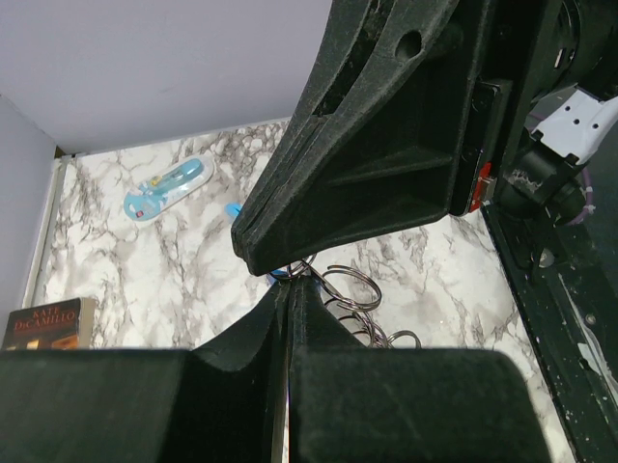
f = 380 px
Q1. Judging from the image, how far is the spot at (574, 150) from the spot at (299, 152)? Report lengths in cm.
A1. 43.1 cm

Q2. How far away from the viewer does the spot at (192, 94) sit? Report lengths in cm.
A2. 68.1 cm

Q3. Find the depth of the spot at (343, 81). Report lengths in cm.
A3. 12.3 cm

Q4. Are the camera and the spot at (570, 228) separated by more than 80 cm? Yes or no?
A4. No

